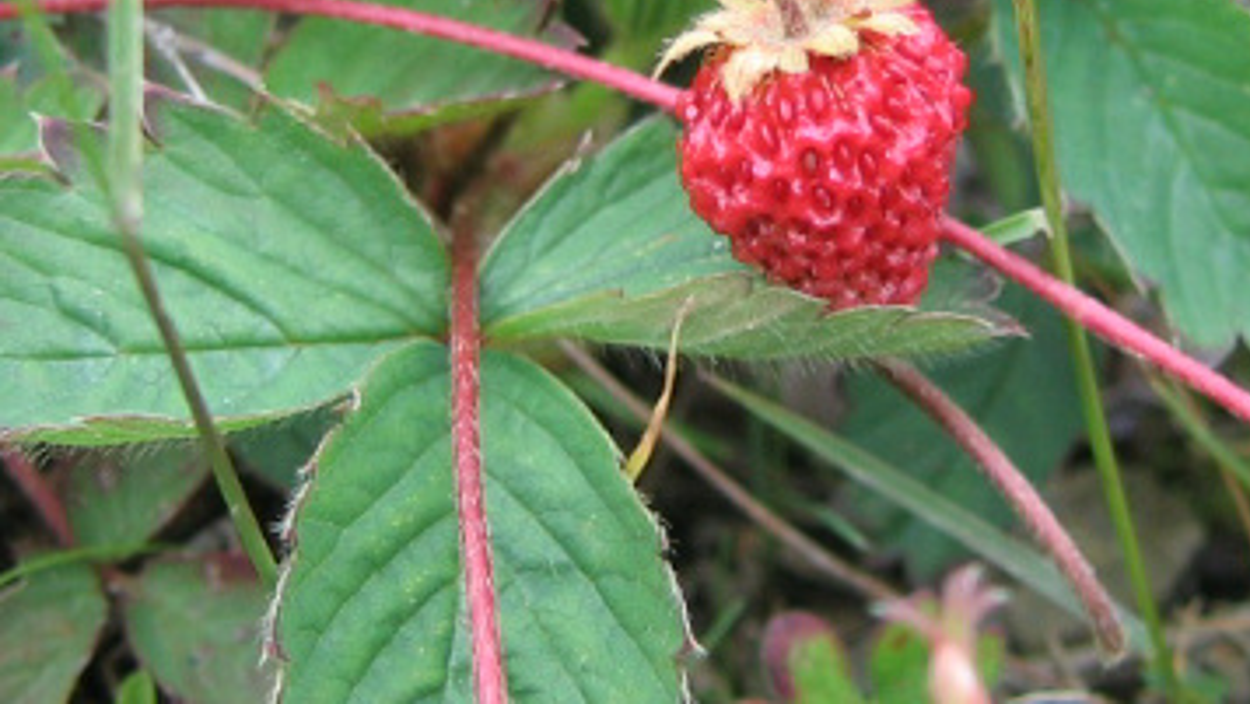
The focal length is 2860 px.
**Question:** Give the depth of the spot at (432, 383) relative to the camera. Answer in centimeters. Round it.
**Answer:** roughly 14 centimetres

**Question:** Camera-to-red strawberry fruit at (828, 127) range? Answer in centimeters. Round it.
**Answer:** roughly 13 centimetres

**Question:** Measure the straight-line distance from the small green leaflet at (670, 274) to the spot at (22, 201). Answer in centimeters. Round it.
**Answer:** roughly 3 centimetres

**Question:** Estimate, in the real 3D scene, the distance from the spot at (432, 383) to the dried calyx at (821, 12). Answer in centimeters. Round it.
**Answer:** roughly 3 centimetres

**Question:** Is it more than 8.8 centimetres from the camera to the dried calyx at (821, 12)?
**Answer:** yes

